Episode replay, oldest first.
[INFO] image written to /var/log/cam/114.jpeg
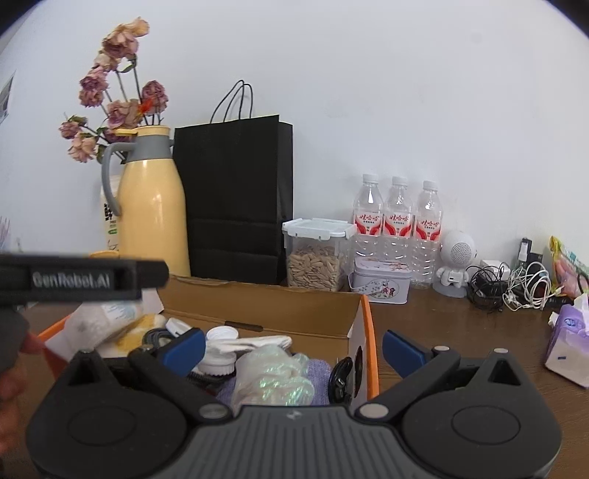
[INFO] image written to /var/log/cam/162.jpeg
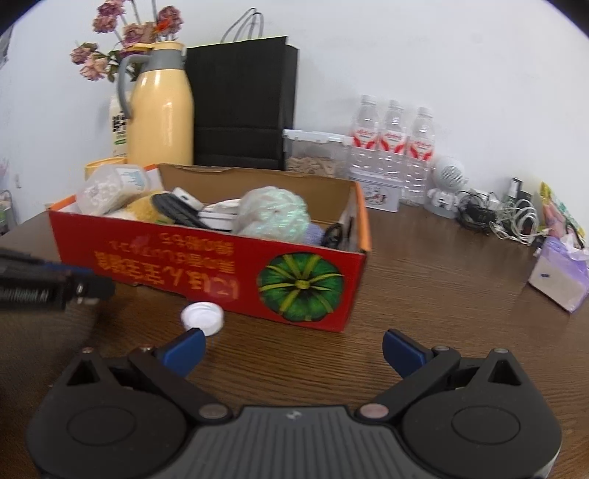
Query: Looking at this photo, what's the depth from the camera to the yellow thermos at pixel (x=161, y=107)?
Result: about 38.7 cm
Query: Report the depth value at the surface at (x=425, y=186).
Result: about 54.6 cm
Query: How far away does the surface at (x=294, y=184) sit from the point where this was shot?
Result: about 37.7 cm
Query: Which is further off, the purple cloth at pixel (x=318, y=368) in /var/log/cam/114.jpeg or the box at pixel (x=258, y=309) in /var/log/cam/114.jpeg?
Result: the box
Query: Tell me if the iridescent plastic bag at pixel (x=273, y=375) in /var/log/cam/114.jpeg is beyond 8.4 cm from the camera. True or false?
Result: true
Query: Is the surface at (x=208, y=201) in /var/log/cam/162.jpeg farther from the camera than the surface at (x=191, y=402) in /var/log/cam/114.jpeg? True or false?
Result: true
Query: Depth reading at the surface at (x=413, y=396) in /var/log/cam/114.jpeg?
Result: about 6.1 cm
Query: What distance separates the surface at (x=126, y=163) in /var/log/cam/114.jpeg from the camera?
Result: about 39.6 cm
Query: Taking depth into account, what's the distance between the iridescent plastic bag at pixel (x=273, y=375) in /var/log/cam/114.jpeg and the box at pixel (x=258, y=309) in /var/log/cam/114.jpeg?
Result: about 20.3 cm
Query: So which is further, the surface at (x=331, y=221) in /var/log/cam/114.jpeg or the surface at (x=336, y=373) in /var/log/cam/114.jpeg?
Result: the surface at (x=331, y=221) in /var/log/cam/114.jpeg
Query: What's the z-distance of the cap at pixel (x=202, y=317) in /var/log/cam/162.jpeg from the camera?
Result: about 19.3 cm
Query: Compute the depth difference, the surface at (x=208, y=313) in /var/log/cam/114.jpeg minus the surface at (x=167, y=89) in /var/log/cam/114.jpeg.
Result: about -17.6 cm
